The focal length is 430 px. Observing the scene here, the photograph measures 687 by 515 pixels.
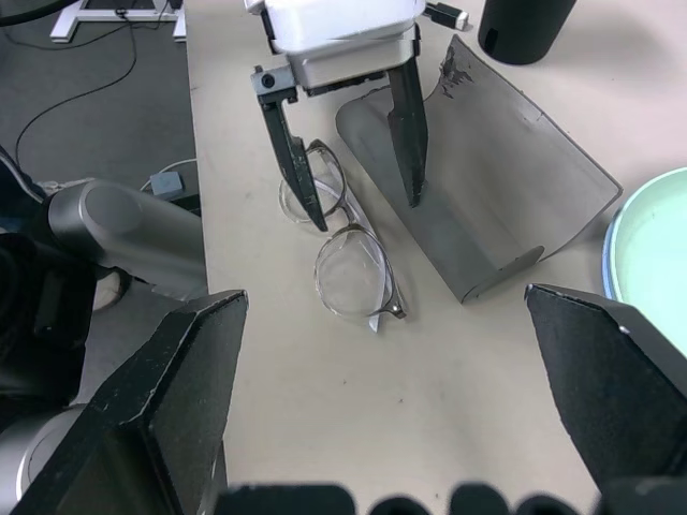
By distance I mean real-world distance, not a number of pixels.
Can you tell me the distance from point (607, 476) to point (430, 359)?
0.153 metres

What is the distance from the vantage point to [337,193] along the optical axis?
270 millimetres

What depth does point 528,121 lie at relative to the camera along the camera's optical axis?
0.249 metres

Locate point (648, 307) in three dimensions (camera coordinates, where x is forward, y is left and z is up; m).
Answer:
(0.243, -0.182, -0.029)

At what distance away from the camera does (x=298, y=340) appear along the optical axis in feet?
0.750

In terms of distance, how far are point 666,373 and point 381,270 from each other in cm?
18.4

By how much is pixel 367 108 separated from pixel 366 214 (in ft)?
0.249

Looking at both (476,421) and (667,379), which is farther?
(476,421)

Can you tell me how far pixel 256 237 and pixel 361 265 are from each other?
0.218ft

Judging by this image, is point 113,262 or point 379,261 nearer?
point 379,261

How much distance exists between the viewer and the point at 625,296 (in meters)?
0.246

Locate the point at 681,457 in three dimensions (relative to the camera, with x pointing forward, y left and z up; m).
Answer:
(0.059, -0.048, -0.028)

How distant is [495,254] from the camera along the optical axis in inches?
9.77

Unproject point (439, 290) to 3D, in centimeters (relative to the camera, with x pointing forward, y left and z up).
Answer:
(24.1, -5.8, -1.9)

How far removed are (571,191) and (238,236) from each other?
0.195 m

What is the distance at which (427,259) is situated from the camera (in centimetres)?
25.0

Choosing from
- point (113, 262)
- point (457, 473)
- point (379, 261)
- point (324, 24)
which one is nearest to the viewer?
point (324, 24)

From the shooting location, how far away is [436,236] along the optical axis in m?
0.252

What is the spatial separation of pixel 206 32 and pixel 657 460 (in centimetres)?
38.8

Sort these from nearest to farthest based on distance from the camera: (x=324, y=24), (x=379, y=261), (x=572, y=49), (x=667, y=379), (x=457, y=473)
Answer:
(x=667, y=379)
(x=324, y=24)
(x=457, y=473)
(x=379, y=261)
(x=572, y=49)

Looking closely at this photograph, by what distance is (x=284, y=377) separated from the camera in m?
0.220

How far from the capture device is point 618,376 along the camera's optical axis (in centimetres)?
7.0
